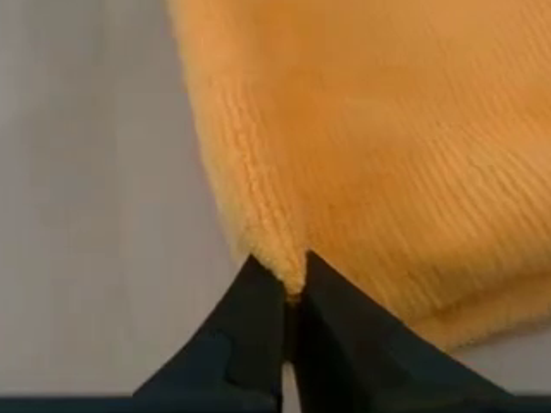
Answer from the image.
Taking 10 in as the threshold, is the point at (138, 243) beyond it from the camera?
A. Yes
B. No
B.
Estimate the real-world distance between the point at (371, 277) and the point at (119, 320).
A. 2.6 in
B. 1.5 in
A.
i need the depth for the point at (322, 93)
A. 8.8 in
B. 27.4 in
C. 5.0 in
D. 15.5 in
C.
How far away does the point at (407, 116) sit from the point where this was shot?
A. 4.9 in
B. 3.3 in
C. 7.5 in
A.
